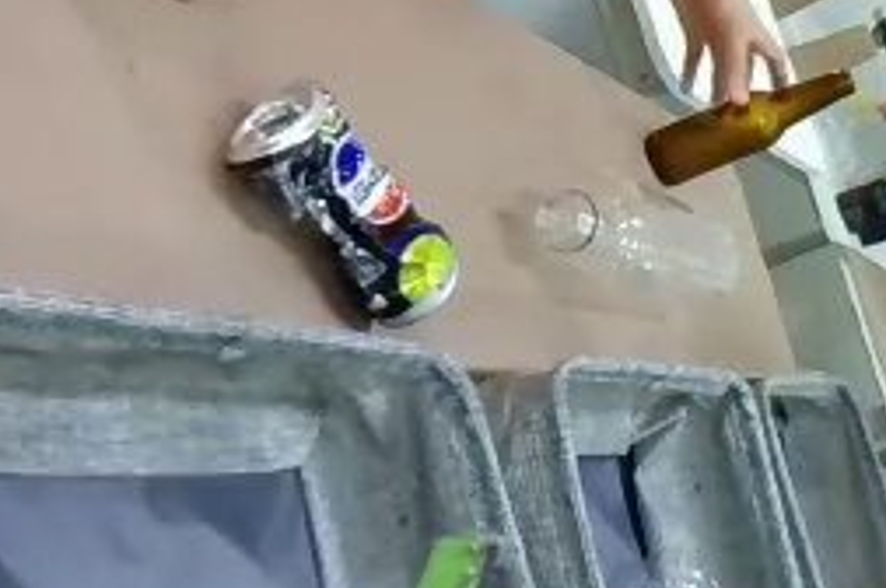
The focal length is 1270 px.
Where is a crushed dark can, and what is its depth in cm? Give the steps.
Location: (299, 152)
Edge pixels: (256, 107), (439, 305)
Span in pixels = √((439 − 256)² + (305 − 107)²) = 270 px
Physical span ≈ 13.2 cm
Depth = focal length × physical span ÷ span in pixels = 1270 × 13.2 ÷ 270 = 62.1 cm
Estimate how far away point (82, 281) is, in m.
0.467
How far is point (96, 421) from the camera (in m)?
0.426
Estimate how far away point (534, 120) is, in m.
0.927
